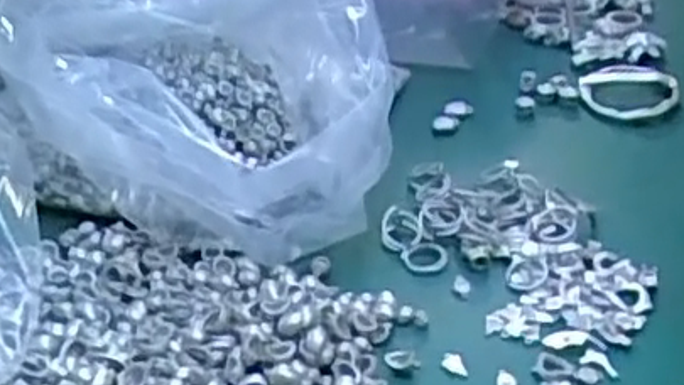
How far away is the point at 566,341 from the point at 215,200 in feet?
0.55

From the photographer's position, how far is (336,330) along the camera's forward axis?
42.7 centimetres

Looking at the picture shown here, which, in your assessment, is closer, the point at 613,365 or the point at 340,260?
the point at 613,365

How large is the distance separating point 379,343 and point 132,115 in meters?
0.16

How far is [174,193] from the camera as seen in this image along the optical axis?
1.542 feet

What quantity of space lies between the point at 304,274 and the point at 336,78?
0.351ft

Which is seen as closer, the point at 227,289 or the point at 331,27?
the point at 227,289

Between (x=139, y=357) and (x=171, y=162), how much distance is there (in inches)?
3.85

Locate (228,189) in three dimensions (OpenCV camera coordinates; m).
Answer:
(-0.051, -0.001, 0.461)

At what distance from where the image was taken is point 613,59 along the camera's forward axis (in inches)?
24.11

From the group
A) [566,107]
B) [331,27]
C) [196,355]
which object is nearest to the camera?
[196,355]

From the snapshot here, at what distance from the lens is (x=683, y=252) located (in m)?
0.47

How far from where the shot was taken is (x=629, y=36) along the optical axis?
2.044 ft

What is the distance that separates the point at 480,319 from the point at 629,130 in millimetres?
182

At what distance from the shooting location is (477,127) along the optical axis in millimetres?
567

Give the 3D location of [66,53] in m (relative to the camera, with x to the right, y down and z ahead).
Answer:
(-0.149, -0.075, 0.552)

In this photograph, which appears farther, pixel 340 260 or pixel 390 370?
pixel 340 260

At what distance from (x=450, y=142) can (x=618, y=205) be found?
10.2 centimetres

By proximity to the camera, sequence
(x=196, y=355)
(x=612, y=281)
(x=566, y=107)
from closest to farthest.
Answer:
(x=196, y=355)
(x=612, y=281)
(x=566, y=107)

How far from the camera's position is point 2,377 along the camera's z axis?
36.3cm

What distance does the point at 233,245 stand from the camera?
481 mm

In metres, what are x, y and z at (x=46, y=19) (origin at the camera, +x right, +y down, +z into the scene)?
(-0.155, -0.091, 0.537)

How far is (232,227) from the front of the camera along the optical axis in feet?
1.55
